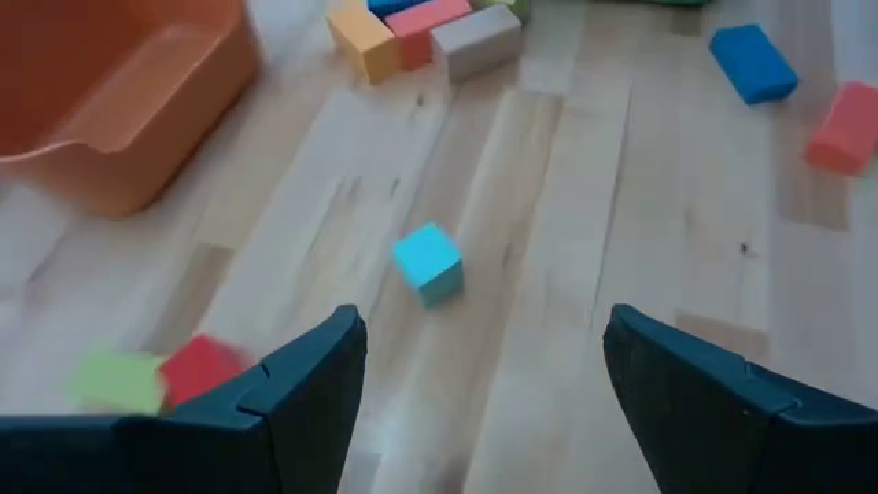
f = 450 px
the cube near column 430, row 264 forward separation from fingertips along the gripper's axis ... 13cm.
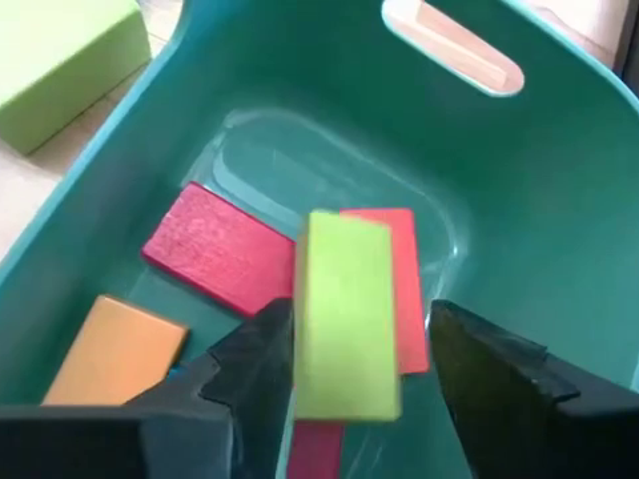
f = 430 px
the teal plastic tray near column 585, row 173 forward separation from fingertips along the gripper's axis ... 3cm.
